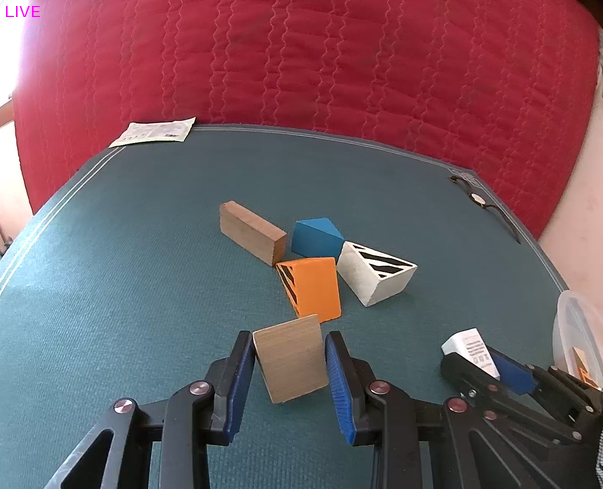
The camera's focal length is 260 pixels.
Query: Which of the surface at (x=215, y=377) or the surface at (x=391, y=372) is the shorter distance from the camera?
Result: the surface at (x=215, y=377)
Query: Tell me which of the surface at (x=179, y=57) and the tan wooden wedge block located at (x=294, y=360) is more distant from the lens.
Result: the surface at (x=179, y=57)
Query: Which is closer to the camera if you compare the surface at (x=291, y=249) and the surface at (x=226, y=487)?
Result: the surface at (x=226, y=487)
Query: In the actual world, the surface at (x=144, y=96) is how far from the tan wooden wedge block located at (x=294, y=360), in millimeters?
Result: 548 millimeters
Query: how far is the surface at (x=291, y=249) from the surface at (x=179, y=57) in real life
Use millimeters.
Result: 448 millimeters
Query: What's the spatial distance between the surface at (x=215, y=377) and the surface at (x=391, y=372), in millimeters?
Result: 115 millimeters
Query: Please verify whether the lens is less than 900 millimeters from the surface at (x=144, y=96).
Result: yes
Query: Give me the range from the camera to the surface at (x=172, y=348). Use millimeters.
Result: 135 millimeters
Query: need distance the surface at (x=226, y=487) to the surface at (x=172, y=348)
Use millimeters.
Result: 87 millimeters
